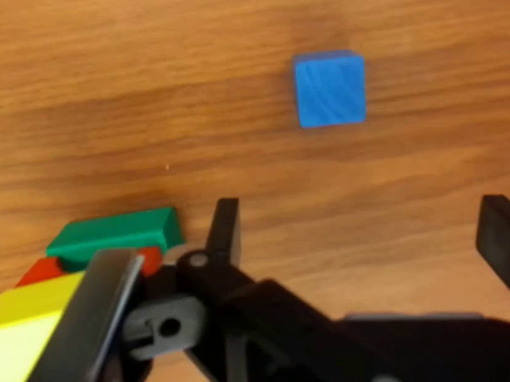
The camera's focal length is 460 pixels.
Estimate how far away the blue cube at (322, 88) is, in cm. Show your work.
True size ≈ 2.9 cm
Edges: (295, 91), (364, 85)
Size in pixels = √((364 - 295)² + (91 - 85)²) = 69 px
Depth = focal length × true size / size in pixels = 460 × 2.9 / 69 = 19.3 cm
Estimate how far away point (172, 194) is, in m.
0.24
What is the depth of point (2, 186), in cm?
23.9
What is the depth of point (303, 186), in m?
0.24
